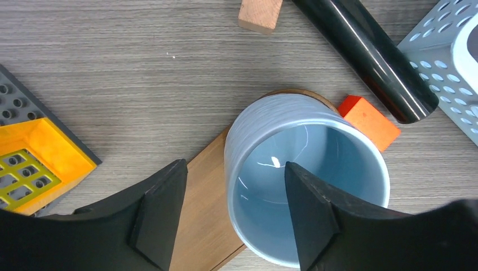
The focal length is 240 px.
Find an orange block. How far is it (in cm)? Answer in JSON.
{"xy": [357, 110], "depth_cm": 21.0}
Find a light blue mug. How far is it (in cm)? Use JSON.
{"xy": [281, 141], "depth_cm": 21.4}
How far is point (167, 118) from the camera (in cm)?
23.6
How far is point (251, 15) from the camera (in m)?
0.188
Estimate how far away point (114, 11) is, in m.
0.214
